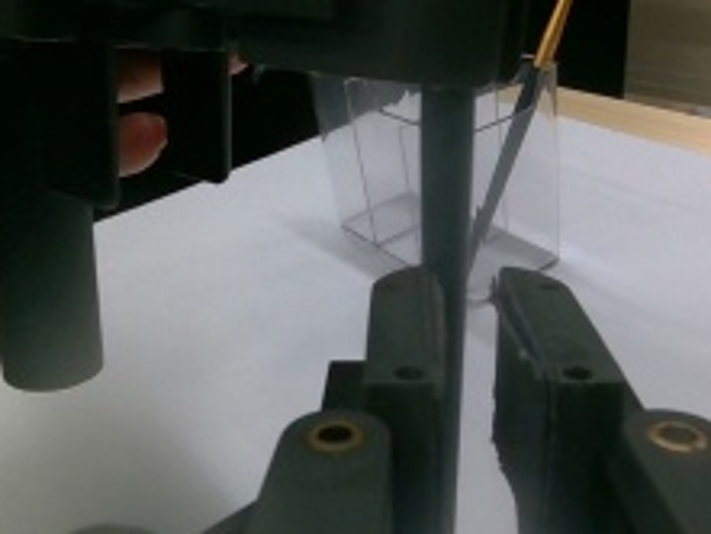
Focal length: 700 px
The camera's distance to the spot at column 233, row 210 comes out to 0.476 m.
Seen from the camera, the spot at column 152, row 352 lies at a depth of 0.349 m.
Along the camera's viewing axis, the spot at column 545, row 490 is 0.076 m out.
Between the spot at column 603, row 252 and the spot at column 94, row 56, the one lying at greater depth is the spot at column 603, row 252.
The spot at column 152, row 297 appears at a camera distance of 0.394 m.
